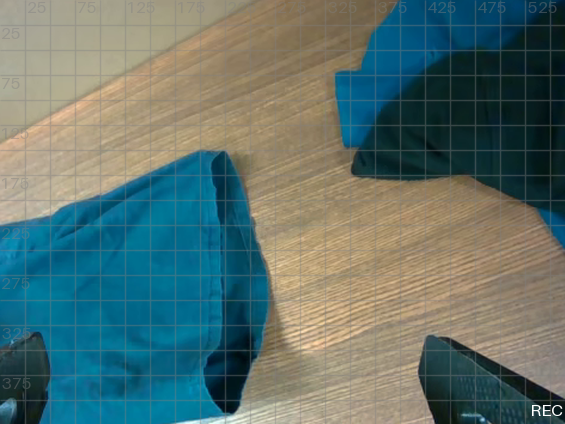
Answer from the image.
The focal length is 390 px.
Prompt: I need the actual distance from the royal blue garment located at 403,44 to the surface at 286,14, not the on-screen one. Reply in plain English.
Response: Taking depth into account, the royal blue garment located at 403,44 and the surface at 286,14 are 0.15 metres apart.

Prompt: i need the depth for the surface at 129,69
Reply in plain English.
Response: The distance between the lens and the surface at 129,69 is 0.47 metres.

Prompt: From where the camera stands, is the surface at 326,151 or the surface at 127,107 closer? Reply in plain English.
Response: Of the two, the surface at 326,151 and the surface at 127,107, the one nearest the camera is the surface at 326,151.

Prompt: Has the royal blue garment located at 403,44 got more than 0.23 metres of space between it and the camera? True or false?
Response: True.

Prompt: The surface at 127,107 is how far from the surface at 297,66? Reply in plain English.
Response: Taking depth into account, the surface at 297,66 and the surface at 127,107 are 0.21 metres apart.

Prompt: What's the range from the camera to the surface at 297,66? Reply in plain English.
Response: The surface at 297,66 sits 0.41 metres from the camera.

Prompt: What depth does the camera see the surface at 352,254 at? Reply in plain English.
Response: The photo places the surface at 352,254 at a depth of 0.33 metres.

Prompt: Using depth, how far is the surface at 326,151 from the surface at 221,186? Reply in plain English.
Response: The distance from the surface at 326,151 to the surface at 221,186 is 0.10 metres.

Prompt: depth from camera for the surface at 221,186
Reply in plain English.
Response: From the viewpoint of this photo, the surface at 221,186 is 0.36 metres away.

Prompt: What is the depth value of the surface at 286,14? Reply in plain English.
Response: The distance from the camera to the surface at 286,14 is 0.44 metres.

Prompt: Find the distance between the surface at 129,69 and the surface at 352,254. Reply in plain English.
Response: The direct distance between the surface at 129,69 and the surface at 352,254 works out to 0.36 metres.

